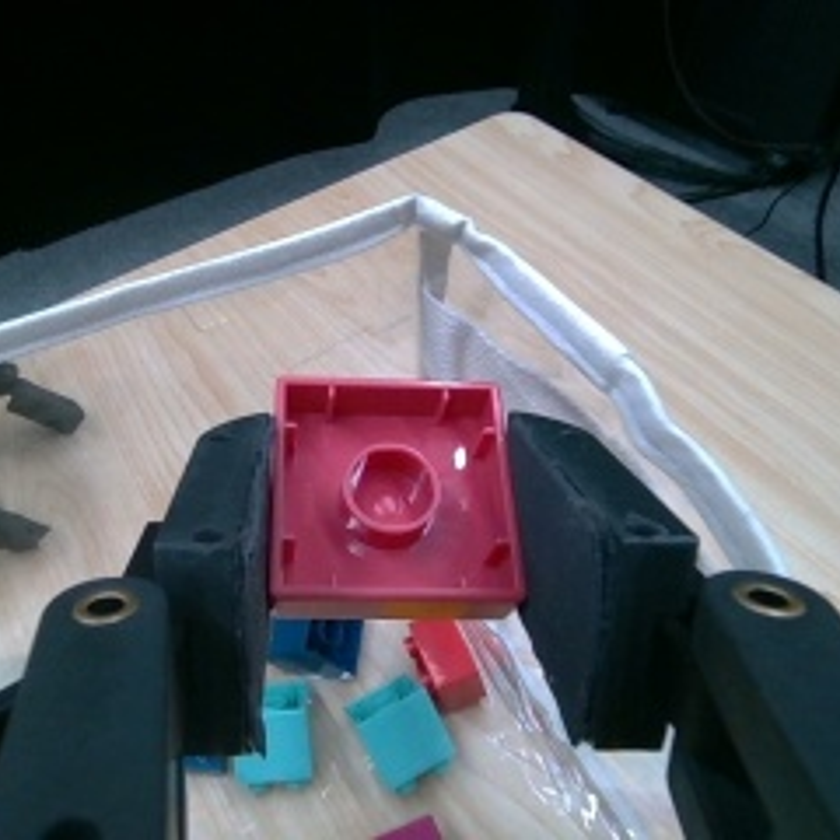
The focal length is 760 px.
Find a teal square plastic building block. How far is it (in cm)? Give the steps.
Pixel: (393, 715)
Opposite edges: (382, 690), (424, 775)
Size in the image = sqrt((424 - 382)**2 + (775 - 690)**2) = 95 px
Actual size ~ 3.8 cm
Distance = focal length * actual size / size in the image = 760 * 3.8 / 95 = 30.4 cm
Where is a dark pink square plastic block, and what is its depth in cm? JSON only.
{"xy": [393, 547], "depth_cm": 9.6}
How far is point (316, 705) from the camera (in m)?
0.33
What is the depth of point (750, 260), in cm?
49.2
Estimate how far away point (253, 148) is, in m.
1.49
